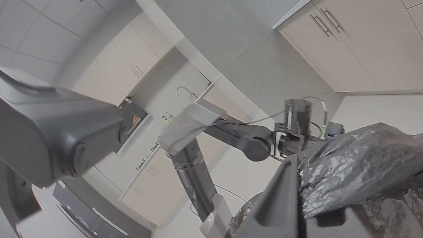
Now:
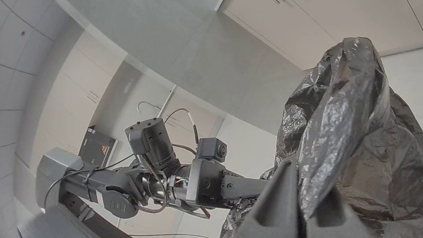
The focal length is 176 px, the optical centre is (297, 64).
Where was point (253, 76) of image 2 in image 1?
[293, 89]
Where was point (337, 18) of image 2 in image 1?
[372, 57]
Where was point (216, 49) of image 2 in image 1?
[268, 61]
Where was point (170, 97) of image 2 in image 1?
[209, 88]
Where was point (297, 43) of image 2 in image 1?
[336, 69]
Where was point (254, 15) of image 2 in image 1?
[305, 40]
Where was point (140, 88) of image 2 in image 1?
[182, 74]
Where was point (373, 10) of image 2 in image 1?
[402, 56]
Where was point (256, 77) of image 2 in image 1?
[295, 90]
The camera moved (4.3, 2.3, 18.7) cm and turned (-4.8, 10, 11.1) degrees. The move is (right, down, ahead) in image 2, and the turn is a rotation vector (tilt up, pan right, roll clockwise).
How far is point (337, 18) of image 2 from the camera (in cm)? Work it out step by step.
Same point in image 1: (372, 57)
Lens distortion: small
Without the rotation = (372, 57) rotated by (4.8, -10, -11.1) degrees = (335, 32)
Parallax in y = 32 - 18 = 14 px
Pixels from centre = 32 - 64 = -32 px
Depth = (focal length * move down - pixels from centre * move ahead) / parallax = (176 * 2.3 - (-32) * 18.7) / 14 = (404.8 - (-598.4)) / 14 = 1003.2 / 14 = 71.7 cm
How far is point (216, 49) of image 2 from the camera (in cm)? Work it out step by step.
Same point in image 1: (268, 61)
Lens distortion: too large to triangulate
Depth: about 88.1 cm
